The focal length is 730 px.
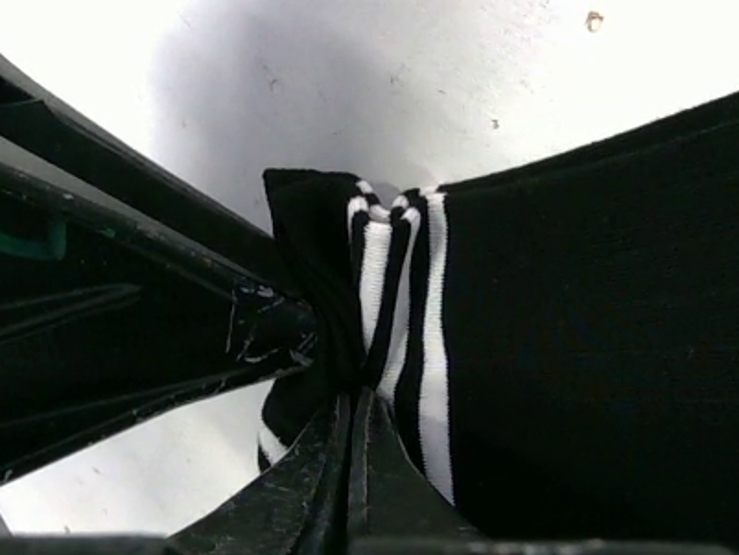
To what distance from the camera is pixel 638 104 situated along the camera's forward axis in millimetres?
110

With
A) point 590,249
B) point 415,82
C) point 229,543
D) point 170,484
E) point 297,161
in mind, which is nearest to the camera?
point 229,543

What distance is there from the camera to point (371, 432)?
117mm

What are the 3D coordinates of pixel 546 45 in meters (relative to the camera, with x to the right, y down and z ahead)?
(0.029, -0.038, 0.120)

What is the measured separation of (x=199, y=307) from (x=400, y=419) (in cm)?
4.4

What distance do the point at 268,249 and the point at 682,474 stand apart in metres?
0.090

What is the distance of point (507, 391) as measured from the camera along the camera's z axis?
12.4 cm

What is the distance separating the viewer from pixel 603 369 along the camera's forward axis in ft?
0.370

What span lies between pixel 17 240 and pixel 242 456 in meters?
0.094

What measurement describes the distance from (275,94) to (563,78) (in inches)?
2.74

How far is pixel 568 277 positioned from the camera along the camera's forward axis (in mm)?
117

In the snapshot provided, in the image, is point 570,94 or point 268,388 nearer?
point 570,94

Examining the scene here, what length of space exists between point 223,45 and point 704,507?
140mm

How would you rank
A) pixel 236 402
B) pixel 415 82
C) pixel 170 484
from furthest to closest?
pixel 170 484 > pixel 236 402 > pixel 415 82

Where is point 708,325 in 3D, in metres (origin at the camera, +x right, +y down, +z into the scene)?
(0.048, 0.007, 0.102)

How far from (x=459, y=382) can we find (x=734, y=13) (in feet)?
0.236

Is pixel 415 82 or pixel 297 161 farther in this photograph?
pixel 297 161

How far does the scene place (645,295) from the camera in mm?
108

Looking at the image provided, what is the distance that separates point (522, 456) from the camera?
0.124 metres

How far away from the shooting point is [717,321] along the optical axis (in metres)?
0.101

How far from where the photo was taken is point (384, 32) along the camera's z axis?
0.463ft

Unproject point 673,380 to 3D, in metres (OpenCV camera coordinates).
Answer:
(0.045, 0.015, 0.105)
